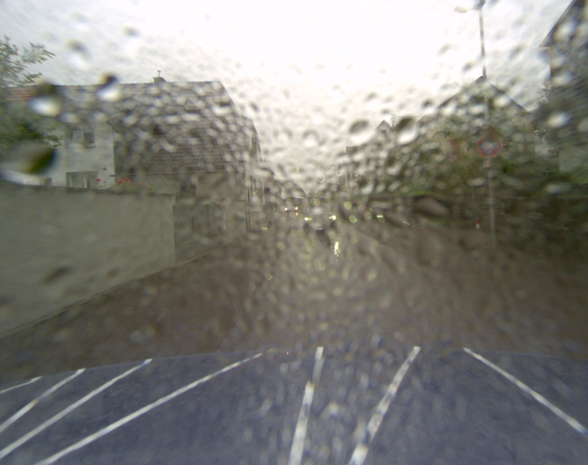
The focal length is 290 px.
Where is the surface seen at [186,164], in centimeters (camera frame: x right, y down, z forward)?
(-511, -337, 1422)

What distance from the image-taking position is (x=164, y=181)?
1443cm

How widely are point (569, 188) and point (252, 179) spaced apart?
46.7ft

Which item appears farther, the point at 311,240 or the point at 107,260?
the point at 311,240

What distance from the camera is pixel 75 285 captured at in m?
4.82

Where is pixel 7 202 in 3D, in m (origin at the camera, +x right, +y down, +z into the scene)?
(-3.46, -0.39, 3.84)

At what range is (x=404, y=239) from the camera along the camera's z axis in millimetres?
10397

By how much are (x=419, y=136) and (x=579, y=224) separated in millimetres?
18617

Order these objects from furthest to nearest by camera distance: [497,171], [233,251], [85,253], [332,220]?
[332,220]
[497,171]
[233,251]
[85,253]

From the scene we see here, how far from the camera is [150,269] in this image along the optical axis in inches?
266

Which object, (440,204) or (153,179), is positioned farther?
(153,179)

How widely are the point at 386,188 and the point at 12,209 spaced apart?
18812 mm

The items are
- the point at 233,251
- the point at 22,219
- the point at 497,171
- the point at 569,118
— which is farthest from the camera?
the point at 497,171

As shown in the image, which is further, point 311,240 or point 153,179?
point 153,179

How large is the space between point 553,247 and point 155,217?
842 centimetres

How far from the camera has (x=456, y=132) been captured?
14673 mm

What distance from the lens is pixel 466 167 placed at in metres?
12.3

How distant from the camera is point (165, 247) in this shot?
23.9 feet

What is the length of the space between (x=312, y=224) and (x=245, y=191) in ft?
12.3

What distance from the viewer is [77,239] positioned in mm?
4855

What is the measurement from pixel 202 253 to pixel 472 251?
301 inches

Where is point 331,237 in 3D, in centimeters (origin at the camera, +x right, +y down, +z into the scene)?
(182, 19, 1324)

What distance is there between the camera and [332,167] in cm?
3854
